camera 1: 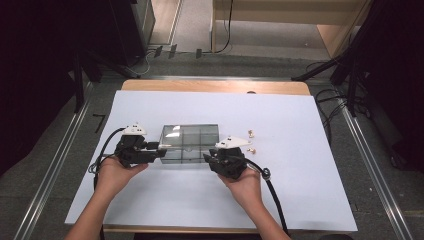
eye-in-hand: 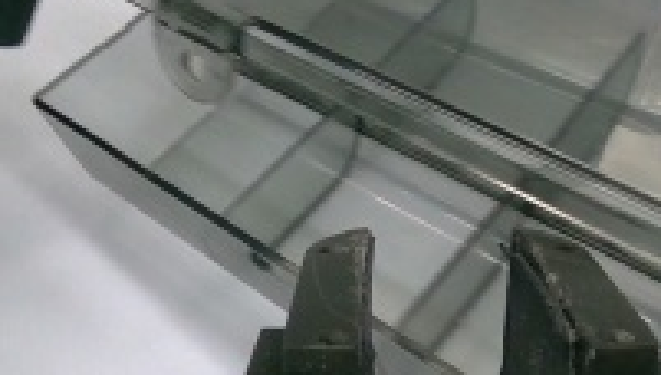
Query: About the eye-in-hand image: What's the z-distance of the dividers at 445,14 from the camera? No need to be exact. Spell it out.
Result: twenty-three centimetres
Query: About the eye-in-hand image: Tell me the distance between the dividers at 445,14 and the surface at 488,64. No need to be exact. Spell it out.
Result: two centimetres
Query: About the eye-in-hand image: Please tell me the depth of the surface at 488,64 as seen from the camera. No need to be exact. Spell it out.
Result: twenty-four centimetres
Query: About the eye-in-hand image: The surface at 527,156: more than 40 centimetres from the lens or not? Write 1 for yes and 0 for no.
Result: 0
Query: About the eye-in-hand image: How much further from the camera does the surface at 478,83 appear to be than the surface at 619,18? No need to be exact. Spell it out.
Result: three centimetres
